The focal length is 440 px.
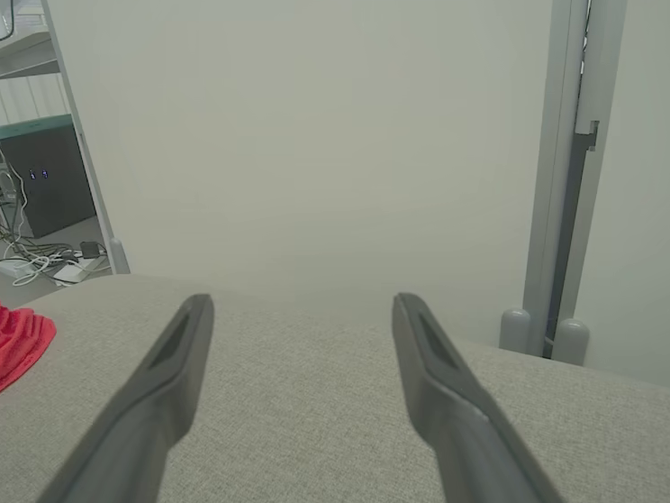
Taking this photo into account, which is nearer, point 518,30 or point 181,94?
point 518,30

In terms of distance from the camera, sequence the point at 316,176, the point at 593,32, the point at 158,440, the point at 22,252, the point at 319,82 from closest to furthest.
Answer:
1. the point at 158,440
2. the point at 593,32
3. the point at 319,82
4. the point at 316,176
5. the point at 22,252

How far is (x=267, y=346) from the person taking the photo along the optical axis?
0.384m

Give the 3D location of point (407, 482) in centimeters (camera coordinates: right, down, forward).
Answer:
(4.0, 12.7, 24.3)

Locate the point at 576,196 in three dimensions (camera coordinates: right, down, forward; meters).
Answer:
(0.302, -0.068, 0.584)

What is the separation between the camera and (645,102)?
50.8cm

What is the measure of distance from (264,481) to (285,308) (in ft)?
0.788

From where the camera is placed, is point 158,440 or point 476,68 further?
point 476,68

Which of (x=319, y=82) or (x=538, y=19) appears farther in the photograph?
(x=319, y=82)

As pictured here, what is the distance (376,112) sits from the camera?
658mm

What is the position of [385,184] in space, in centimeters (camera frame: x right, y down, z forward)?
(7.7, -10.2, 69.1)

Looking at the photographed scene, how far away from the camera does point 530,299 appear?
654 millimetres

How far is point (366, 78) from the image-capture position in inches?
25.45

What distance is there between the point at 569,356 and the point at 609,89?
0.346 metres

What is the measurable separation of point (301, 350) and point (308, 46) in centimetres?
48.8

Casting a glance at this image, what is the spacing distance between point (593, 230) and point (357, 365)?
1.302ft

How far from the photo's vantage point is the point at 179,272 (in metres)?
1.023

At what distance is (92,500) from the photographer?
0.054 m

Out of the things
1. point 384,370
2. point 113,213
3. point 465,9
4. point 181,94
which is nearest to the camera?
point 384,370

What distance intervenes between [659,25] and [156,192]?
0.879 m

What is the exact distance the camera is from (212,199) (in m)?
0.884

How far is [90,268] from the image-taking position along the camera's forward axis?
1484mm

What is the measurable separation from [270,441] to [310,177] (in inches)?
21.15
